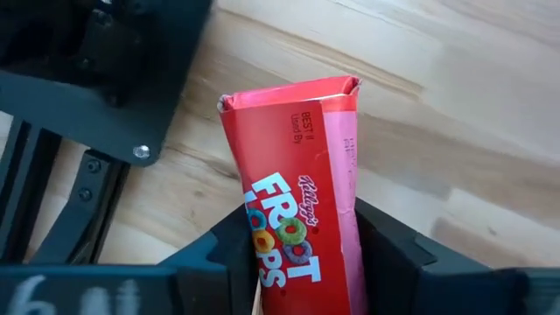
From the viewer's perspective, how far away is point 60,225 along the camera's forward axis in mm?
186

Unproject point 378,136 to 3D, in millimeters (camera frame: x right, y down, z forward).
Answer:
(68, -16, 200)

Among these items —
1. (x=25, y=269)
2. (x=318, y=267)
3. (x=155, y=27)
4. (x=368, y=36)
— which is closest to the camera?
(x=25, y=269)

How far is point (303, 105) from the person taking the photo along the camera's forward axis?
0.069m

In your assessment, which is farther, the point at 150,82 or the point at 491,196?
the point at 491,196

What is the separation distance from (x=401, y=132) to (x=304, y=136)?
0.153 m

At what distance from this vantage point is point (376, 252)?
76 millimetres

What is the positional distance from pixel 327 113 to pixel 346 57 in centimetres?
14.3

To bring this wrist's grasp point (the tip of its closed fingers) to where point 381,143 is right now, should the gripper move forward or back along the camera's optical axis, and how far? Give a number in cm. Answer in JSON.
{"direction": "forward", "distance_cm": 9.1}

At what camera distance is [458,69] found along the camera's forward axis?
0.192 metres

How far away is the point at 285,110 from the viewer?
70 mm

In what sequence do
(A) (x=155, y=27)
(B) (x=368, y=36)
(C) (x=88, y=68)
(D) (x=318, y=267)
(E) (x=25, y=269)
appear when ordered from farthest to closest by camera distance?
1. (B) (x=368, y=36)
2. (A) (x=155, y=27)
3. (C) (x=88, y=68)
4. (D) (x=318, y=267)
5. (E) (x=25, y=269)

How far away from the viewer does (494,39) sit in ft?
0.619

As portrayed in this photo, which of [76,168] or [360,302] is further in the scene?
[76,168]

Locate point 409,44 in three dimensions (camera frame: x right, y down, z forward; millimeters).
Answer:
(87, -79, 192)

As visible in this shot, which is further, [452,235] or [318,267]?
[452,235]

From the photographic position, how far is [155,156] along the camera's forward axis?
18.3 cm

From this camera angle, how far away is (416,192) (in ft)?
0.668

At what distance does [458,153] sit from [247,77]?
159mm

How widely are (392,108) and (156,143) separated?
16.1 centimetres

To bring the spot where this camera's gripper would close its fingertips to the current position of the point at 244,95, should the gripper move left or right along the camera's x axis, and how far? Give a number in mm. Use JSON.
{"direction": "left", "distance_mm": 20}

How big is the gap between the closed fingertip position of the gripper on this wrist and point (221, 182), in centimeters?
11.4

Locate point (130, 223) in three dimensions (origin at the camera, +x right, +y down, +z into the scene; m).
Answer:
(-0.117, 0.049, 0.217)

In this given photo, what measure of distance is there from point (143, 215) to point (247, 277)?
0.173m

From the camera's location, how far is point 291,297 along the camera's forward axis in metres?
0.073

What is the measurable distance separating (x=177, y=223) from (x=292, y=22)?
169 mm

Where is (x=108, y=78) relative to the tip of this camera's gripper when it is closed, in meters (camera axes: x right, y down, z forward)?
(-0.096, -0.060, 0.030)
